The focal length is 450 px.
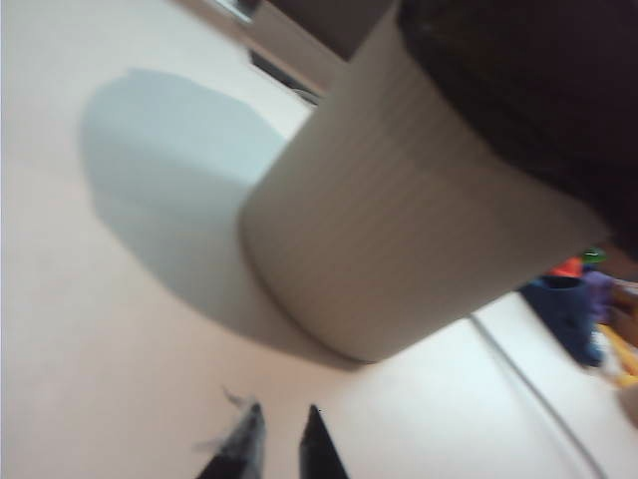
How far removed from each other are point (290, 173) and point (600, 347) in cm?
74.2

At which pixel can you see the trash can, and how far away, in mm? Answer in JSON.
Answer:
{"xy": [399, 221], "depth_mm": 259}

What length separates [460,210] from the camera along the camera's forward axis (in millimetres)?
244

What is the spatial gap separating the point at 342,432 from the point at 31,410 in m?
0.179

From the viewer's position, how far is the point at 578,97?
19.6 cm

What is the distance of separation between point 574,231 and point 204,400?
0.715ft

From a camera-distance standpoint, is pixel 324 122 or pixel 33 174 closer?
pixel 33 174

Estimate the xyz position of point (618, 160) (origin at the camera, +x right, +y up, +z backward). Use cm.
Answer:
(13.2, 3.7, -20.7)

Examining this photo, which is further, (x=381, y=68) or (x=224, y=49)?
(x=224, y=49)

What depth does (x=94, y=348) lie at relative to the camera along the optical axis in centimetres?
21.5

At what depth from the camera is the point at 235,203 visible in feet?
1.223

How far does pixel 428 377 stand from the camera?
1.341 feet

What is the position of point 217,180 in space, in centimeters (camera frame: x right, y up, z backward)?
(-9.1, 5.0, -37.6)

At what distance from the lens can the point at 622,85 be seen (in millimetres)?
189

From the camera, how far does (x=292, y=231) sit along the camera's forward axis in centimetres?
30.6

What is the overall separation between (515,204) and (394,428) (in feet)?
0.626

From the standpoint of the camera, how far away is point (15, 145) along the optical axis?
25.7cm

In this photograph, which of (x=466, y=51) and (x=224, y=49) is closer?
(x=466, y=51)
